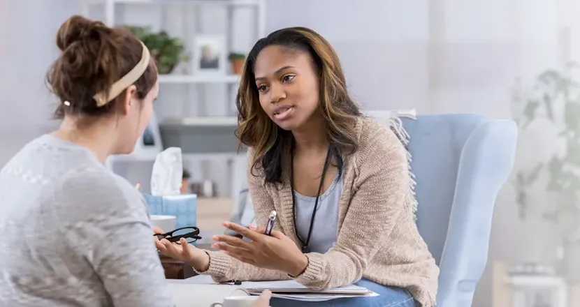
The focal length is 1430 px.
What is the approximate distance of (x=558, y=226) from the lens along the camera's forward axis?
488cm

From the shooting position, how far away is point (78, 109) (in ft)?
6.44

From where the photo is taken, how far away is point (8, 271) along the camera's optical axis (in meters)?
1.89

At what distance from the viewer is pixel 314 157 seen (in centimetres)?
326

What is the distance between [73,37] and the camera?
2.00 m

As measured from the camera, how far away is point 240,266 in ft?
10.2

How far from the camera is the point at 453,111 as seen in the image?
588 cm

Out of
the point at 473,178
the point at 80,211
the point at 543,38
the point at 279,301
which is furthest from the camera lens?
the point at 543,38

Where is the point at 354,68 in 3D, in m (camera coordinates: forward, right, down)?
(6.78, 0.31, -0.41)

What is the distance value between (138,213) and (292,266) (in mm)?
840

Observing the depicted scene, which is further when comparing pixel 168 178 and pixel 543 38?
pixel 543 38

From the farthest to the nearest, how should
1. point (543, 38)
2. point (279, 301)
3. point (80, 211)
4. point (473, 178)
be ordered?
point (543, 38) → point (473, 178) → point (279, 301) → point (80, 211)

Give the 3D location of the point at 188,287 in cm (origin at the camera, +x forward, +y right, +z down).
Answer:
(278, -20, 26)

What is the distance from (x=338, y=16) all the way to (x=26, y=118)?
1612mm

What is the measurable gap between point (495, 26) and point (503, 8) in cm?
9

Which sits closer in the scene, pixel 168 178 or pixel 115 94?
pixel 115 94

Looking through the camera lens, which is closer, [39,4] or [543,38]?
[543,38]

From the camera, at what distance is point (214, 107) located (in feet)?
25.3

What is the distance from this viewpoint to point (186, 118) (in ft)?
24.0

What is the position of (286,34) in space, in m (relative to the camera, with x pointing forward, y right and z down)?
(3.13, -0.01, -0.26)

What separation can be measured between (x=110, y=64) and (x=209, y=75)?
5.37 metres

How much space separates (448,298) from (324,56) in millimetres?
705

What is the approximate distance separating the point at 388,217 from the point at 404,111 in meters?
1.11
